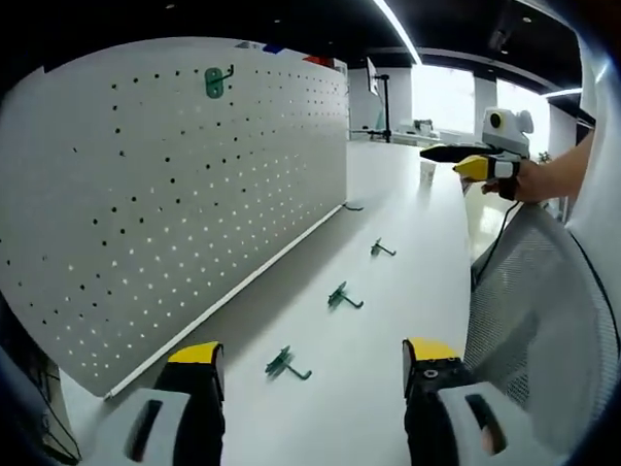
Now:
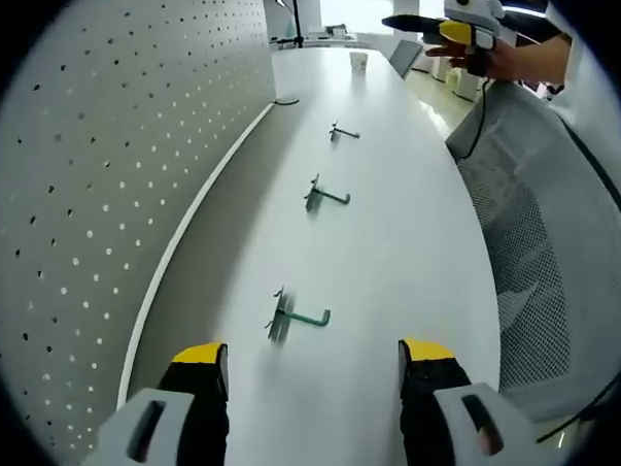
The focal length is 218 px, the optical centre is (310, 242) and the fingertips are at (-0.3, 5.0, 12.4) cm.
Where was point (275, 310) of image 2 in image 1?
[277, 356]
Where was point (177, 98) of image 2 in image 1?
[258, 181]
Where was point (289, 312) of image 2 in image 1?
[287, 363]
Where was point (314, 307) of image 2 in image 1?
[303, 367]
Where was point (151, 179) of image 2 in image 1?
[213, 241]
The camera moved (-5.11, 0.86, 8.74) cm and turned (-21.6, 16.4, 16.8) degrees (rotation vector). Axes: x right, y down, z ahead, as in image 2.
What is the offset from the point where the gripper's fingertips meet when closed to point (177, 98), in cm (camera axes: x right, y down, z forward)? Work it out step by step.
Same point in image 1: (258, 181)
Lens distortion: too large to triangulate
Depth by eye: about 16.5 cm
Right of the camera: about -14.5 cm
Down from the camera: about -15.6 cm
From the fingertips = (right, down, depth) - fingertips = (-14.5, -15.6, 16.5) - (-0.3, 5.0, 12.4) = (-14.2, -20.6, 4.1) cm
Would the fingertips close on that exact spot? no
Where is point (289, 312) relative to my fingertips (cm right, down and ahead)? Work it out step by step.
Same point in image 1: (287, 363)
Lens distortion: too large to triangulate
Depth by eye: about 16.5 cm
Right of the camera: about -1.6 cm
Down from the camera: about 5.6 cm
From the fingertips = (right, down, depth) - fingertips = (-1.6, 5.6, 16.5) - (-0.3, 5.0, 12.4) = (-1.3, 0.6, 4.1) cm
Would the fingertips close on that exact spot? no
